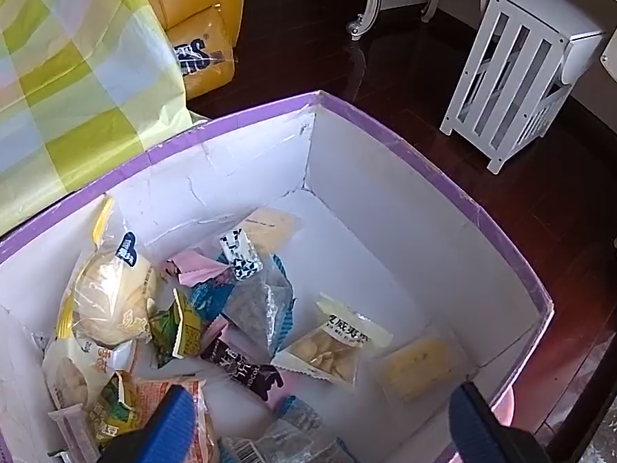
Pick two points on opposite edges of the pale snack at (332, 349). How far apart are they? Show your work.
Actual size ≈ 5.7 cm
Opposite edges: (312, 376), (359, 314)
Size in the image = √((359 − 312)² + (376 − 314)²) = 78 px
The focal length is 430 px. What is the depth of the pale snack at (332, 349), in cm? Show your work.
Depth = focal length × actual size / size in the image = 430 × 5.7 / 78 = 31.4 cm
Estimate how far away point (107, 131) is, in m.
0.231
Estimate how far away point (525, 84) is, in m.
0.874
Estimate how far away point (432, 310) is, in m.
0.344
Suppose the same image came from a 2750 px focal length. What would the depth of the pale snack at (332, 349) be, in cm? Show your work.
Depth = focal length × actual size / size in the image = 2750 × 5.7 / 78 = 201.0 cm
